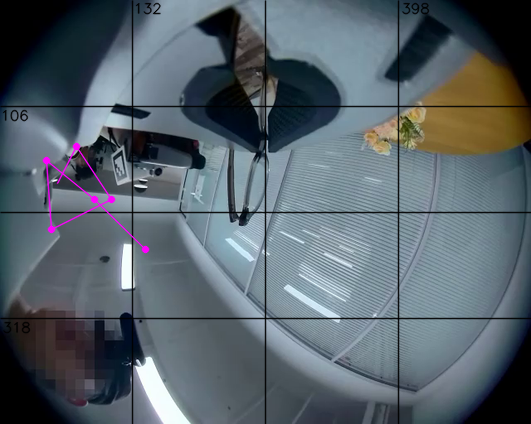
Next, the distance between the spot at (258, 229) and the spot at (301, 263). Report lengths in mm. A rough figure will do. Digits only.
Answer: 508
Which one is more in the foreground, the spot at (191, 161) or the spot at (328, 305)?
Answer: spot at (191, 161)
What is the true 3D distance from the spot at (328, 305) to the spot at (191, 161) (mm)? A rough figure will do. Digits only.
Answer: 1119
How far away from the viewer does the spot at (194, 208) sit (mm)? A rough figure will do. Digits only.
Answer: 2284
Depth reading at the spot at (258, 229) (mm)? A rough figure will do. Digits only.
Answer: 1195
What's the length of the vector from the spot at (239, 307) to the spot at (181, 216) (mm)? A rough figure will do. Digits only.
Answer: 2648
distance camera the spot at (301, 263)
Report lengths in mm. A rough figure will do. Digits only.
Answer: 914
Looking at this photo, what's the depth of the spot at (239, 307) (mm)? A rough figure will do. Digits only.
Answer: 1340
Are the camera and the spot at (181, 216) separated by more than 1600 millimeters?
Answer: yes
